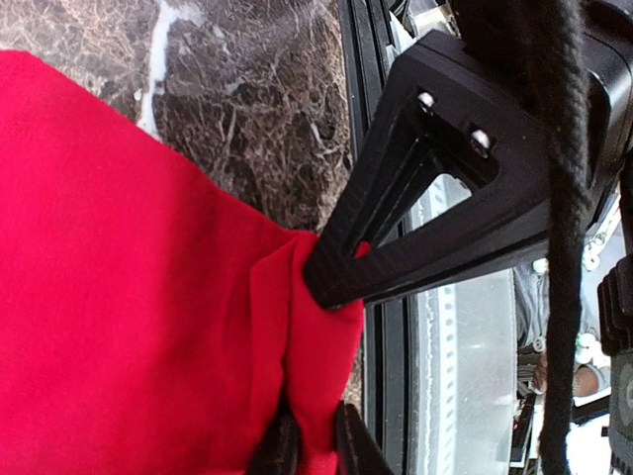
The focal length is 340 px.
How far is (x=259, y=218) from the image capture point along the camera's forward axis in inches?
3.85

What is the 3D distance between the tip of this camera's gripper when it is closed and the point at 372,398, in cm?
5.5

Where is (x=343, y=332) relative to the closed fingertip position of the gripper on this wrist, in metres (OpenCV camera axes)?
(0.008, -0.025, 0.002)

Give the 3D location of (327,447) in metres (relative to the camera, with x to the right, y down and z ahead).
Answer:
(0.005, 0.056, 0.079)

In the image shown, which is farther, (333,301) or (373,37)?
(373,37)

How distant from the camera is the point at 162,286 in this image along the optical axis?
0.070 metres

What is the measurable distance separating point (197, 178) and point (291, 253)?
0.115 feet

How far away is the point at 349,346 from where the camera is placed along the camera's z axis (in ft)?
0.301

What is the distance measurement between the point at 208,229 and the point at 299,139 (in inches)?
2.30

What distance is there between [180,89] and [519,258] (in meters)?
0.107

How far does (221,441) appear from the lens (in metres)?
0.072

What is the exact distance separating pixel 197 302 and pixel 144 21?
0.082 m

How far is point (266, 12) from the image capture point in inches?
4.82

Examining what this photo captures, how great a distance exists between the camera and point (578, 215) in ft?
0.170

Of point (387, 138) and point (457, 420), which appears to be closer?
point (387, 138)

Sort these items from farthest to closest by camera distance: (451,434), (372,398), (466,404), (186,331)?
1. (466,404)
2. (451,434)
3. (372,398)
4. (186,331)

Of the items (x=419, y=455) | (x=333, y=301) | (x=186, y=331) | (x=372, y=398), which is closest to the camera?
(x=186, y=331)

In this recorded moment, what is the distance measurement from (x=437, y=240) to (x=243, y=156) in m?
0.062

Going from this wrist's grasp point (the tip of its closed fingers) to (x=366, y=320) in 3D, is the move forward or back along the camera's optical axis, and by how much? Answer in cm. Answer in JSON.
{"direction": "forward", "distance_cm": 5.1}

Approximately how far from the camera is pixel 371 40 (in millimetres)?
205

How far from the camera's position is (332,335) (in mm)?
92

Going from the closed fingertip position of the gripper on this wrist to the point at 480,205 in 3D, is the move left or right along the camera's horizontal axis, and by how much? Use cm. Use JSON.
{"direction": "right", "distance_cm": 3.5}

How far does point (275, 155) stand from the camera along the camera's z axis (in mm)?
113

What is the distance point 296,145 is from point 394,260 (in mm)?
62

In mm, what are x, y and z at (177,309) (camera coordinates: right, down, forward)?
(-30, 16, 73)

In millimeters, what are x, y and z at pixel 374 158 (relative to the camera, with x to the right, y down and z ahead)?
(19, -23, 93)

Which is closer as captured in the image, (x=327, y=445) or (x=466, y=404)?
(x=327, y=445)
